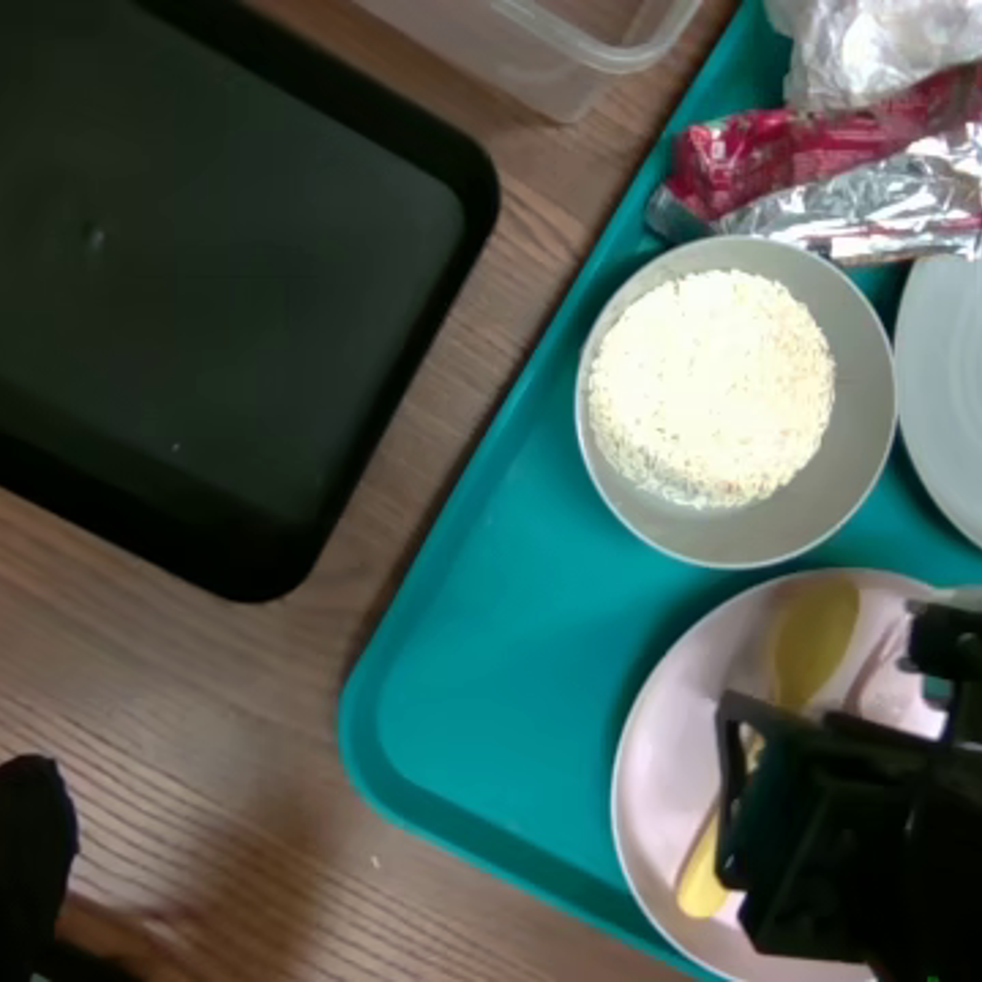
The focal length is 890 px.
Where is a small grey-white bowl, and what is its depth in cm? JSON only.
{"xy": [748, 536], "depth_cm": 35.5}
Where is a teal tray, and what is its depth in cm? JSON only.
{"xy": [541, 609], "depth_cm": 37.0}
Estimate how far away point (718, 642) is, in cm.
37.2
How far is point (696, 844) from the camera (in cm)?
38.2
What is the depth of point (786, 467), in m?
0.358
